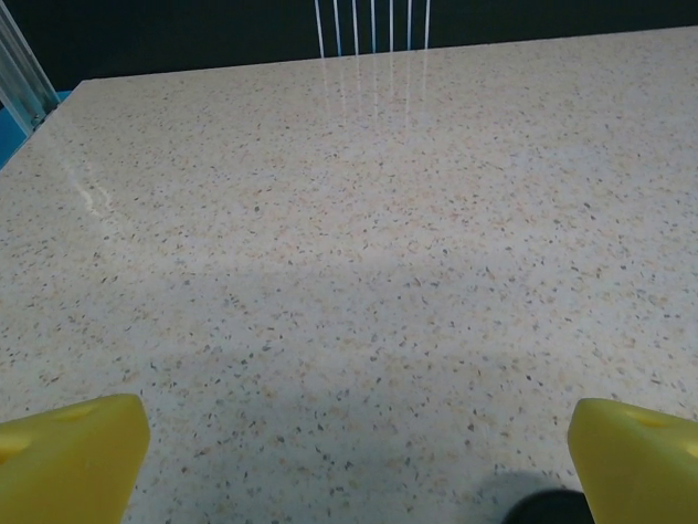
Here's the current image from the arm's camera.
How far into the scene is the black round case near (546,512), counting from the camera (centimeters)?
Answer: roughly 14.0 centimeters
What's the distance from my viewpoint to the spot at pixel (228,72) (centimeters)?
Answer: roughly 44.8 centimeters
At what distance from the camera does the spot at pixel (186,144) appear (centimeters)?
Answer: roughly 35.4 centimeters
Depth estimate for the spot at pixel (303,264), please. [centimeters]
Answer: roughly 25.0 centimeters
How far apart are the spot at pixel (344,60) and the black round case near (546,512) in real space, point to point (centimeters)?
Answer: roughly 43.2 centimeters
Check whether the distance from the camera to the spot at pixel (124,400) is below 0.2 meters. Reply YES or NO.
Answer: YES
